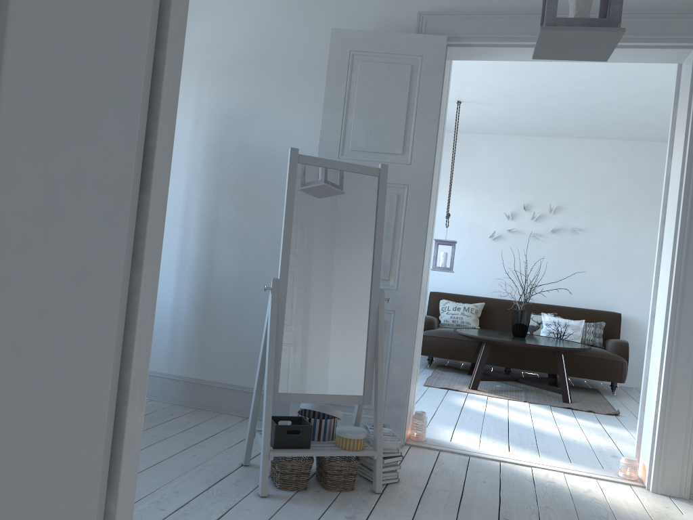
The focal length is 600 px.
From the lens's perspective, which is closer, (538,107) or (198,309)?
(198,309)

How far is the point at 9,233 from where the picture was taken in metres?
0.58

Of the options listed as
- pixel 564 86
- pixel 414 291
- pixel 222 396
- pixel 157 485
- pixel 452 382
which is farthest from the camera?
pixel 452 382

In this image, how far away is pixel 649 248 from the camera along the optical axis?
22.3 feet

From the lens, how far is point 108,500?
808 millimetres

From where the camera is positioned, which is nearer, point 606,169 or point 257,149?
point 257,149

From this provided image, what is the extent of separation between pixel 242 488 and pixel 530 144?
5.86 meters

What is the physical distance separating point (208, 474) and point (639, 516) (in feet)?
6.40

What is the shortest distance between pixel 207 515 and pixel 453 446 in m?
1.71

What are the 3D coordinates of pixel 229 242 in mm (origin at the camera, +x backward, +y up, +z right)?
(-3799, 179, -743)

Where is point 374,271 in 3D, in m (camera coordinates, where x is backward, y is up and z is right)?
(-2.82, 0.00, 0.13)

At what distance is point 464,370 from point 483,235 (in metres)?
1.67

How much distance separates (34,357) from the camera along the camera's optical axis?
628 mm

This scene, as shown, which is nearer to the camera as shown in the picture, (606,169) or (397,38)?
(397,38)

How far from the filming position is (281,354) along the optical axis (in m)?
2.64

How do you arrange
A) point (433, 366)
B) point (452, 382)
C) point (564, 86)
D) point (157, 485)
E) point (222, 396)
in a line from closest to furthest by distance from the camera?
point (157, 485) < point (222, 396) < point (564, 86) < point (452, 382) < point (433, 366)

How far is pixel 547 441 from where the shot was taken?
3928 mm

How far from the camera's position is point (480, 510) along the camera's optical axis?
8.51 ft

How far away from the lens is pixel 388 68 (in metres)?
3.42

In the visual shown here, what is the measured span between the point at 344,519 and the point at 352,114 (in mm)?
2175

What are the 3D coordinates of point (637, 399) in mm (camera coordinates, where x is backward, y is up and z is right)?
(-6003, -1288, 2908)

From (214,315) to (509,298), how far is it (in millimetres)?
4379

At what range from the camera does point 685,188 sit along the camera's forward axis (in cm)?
310
